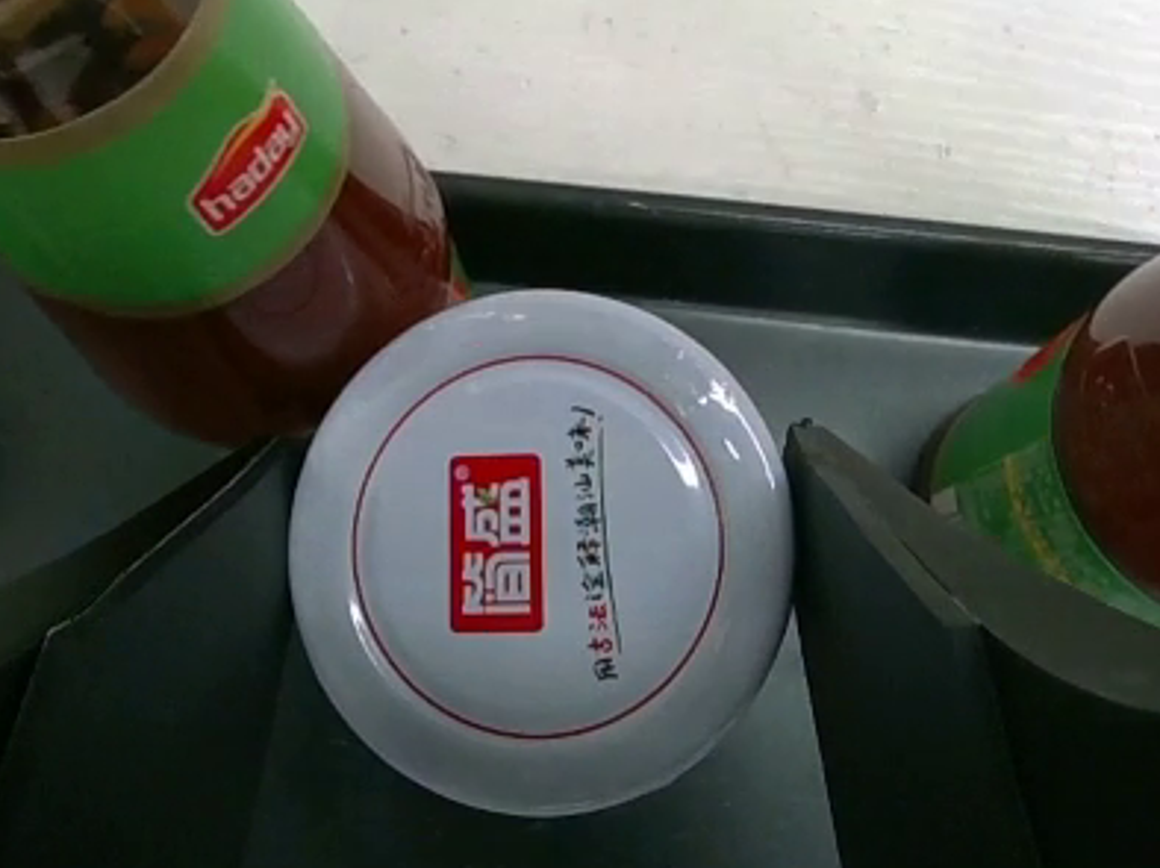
Input: Determine the physical width of the white-lidded jar.
Output: My estimate is 57 mm.
